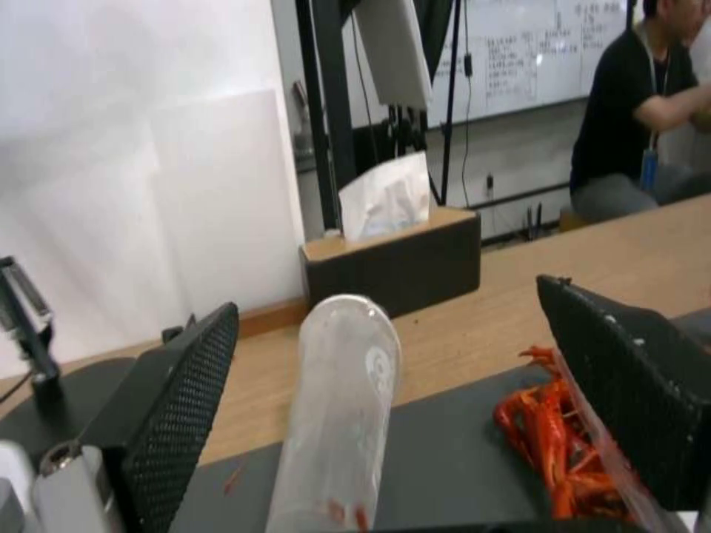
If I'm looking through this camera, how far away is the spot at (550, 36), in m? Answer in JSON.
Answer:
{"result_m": 2.260}
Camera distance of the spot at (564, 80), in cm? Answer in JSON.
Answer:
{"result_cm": 234.2}
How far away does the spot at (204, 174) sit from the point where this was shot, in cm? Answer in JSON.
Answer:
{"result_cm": 46.9}
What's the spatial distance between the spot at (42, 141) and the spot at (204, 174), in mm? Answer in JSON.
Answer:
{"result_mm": 219}
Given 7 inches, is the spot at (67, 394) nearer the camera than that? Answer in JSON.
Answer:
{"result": false}
